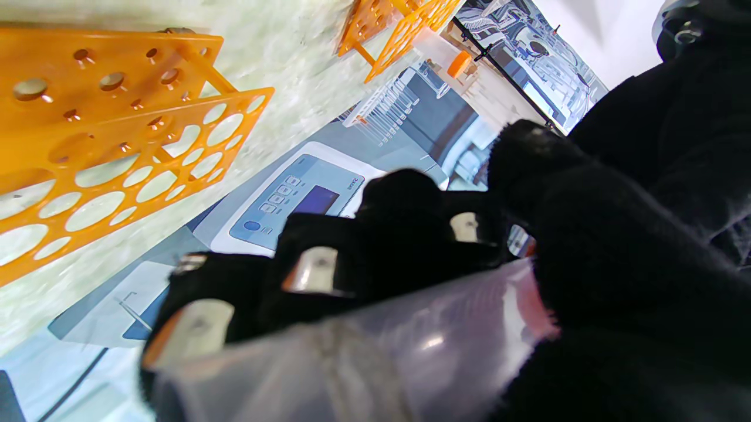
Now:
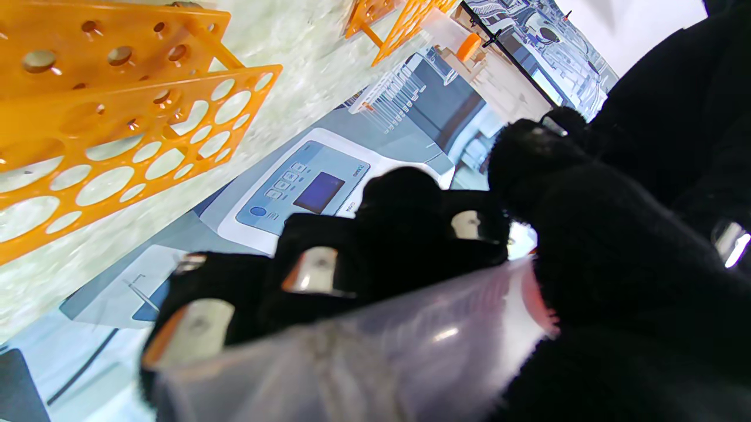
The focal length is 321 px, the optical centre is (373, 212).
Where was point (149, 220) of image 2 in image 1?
[141, 237]
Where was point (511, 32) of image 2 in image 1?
[501, 46]
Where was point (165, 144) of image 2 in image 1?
[157, 168]
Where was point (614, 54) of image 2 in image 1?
[602, 66]
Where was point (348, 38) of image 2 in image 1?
[341, 56]
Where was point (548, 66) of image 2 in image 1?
[539, 79]
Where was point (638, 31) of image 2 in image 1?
[625, 44]
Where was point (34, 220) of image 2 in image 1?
[22, 247]
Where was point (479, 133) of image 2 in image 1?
[472, 145]
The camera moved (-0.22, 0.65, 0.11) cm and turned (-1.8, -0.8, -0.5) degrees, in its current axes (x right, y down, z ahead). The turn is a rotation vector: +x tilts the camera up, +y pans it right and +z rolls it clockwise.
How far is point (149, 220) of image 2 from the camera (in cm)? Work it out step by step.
In image 1: (141, 237)
Lens distortion: small
With the camera's turn undone = (141, 237) rotated by (1.8, 0.8, 0.5) degrees = (148, 225)
Disparity in y = 225 - 220 = 5 px, too small to triangulate
Depth ~ 37.2 cm
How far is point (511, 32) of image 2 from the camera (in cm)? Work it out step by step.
In image 1: (501, 46)
Lens distortion: small
With the camera's turn undone = (501, 46) rotated by (1.8, 0.8, 0.5) degrees = (510, 33)
Disparity in x = 510 - 511 = -1 px, too small to triangulate
Depth ~ 174.2 cm
